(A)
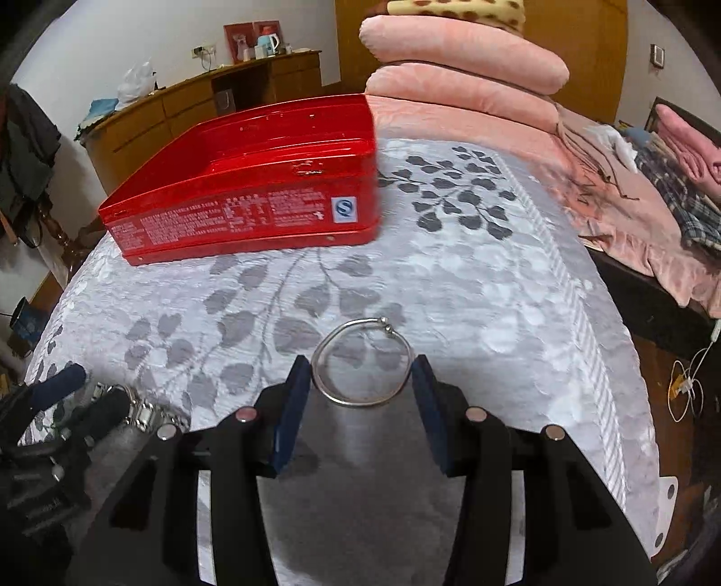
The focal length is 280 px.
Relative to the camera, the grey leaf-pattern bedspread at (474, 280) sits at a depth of 171mm.
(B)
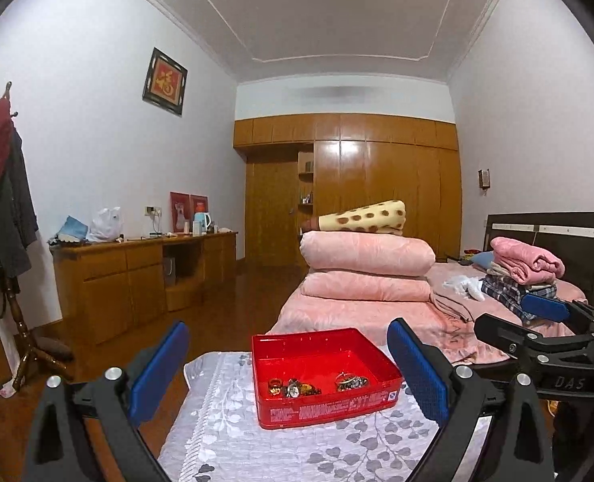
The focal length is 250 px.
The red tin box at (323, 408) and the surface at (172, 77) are 3083mm apart.
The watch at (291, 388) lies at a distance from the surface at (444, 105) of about 4423mm.
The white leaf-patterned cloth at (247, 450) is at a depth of 249mm.
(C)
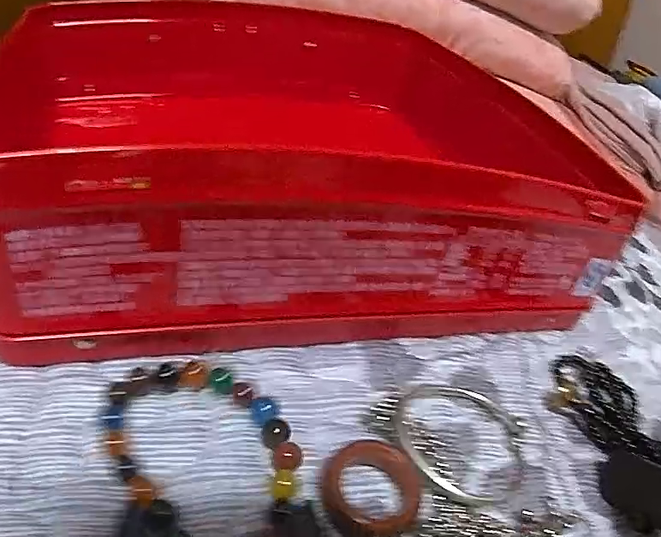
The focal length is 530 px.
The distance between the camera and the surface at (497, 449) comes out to 158mm.
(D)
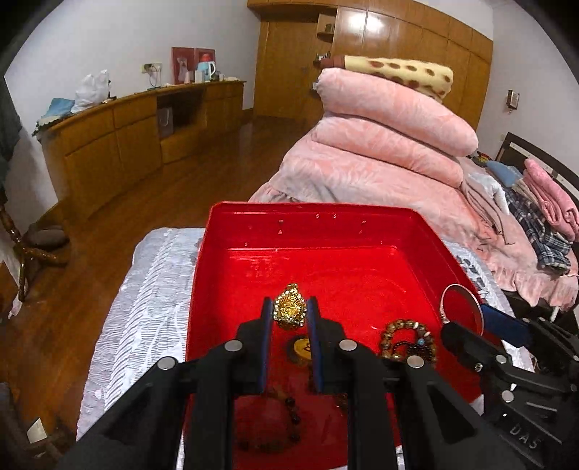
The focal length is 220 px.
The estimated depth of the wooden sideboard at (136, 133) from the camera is 1062mm.
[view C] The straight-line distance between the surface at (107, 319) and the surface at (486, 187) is 115mm.
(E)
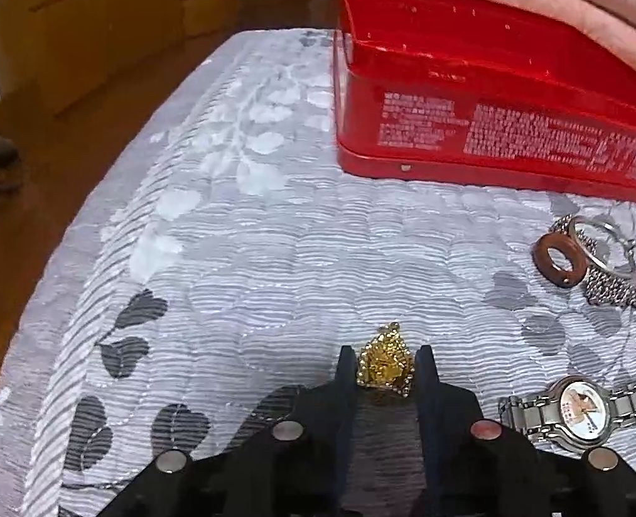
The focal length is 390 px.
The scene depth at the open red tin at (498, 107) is 157mm.
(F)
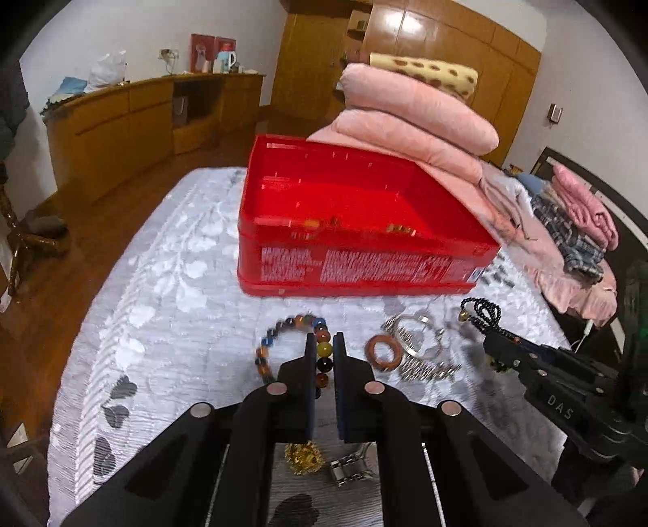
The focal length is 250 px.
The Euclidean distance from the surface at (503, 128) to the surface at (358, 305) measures 3702mm.
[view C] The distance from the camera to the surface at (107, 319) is 134mm.
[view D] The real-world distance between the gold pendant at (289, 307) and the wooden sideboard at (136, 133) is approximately 1570mm.
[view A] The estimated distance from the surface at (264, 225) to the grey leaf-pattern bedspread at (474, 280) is 145mm.
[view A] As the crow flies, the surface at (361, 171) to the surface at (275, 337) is 108mm.
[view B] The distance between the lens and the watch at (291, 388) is 385mm.
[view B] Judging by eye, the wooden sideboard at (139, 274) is 1475mm from the camera.
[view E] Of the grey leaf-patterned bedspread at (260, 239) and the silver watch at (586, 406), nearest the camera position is the silver watch.
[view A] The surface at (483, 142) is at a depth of 545mm.
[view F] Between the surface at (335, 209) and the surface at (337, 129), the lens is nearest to the surface at (335, 209).
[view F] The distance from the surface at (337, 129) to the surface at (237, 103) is 1699mm.
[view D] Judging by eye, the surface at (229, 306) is 207mm from the camera.
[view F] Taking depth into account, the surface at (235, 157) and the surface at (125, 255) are 1687mm apart.
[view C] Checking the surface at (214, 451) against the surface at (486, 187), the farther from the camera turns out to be the surface at (486, 187).
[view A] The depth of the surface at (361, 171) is 152mm.
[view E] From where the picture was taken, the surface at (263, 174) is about 193mm away.
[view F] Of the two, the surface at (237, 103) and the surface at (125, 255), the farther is the surface at (237, 103).
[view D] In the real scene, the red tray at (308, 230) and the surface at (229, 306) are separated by 121mm, point to point.
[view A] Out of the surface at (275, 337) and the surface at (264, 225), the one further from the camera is the surface at (264, 225).
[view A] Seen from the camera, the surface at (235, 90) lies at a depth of 1483mm.
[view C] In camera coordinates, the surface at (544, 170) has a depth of 255mm.
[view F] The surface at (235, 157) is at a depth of 1578mm.
